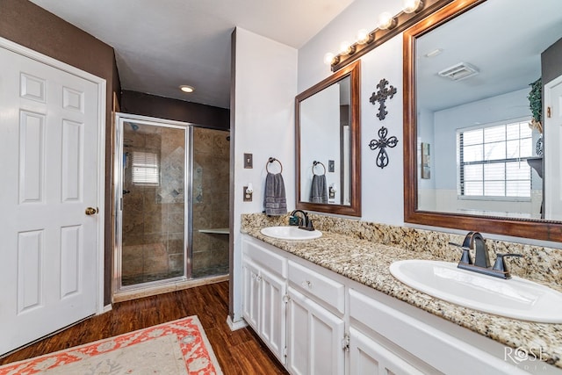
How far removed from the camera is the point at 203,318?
2031 mm

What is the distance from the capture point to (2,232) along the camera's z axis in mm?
1549

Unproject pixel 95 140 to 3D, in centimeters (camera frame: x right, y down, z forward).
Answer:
(-159, -41, 206)

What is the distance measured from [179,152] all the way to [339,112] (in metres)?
2.17

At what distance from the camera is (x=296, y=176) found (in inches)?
85.1

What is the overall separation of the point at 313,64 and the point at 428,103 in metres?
1.10

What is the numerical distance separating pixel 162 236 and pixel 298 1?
9.44 feet

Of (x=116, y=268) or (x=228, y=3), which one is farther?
(x=116, y=268)

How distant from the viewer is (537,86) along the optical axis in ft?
2.96

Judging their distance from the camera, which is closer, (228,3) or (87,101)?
(228,3)

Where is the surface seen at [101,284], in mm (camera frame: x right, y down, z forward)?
(-1565, 850, 2100)

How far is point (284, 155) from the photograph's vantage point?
2129 mm

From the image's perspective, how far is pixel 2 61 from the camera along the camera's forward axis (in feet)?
5.01

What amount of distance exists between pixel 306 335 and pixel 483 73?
1430 mm

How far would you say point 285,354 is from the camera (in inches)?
52.4

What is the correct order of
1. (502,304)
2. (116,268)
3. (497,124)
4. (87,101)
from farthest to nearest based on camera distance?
(116,268) > (87,101) > (497,124) > (502,304)

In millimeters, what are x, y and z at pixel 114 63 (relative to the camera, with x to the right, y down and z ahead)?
(-1634, -1216, 2365)

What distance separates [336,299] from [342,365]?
0.83 ft

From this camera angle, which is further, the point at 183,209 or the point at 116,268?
the point at 183,209

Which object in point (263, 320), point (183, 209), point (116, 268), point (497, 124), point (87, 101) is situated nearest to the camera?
point (497, 124)

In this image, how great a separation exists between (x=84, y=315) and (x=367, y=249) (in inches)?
91.2

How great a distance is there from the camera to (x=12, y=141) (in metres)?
1.59

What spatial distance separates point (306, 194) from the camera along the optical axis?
207cm
